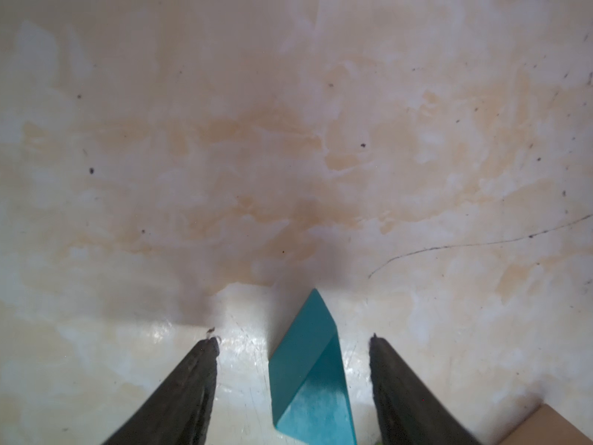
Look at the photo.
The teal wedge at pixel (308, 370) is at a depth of 86 mm.
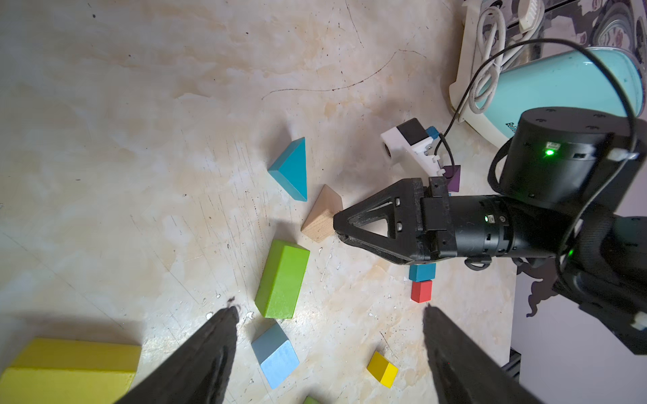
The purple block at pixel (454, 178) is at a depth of 363 mm.
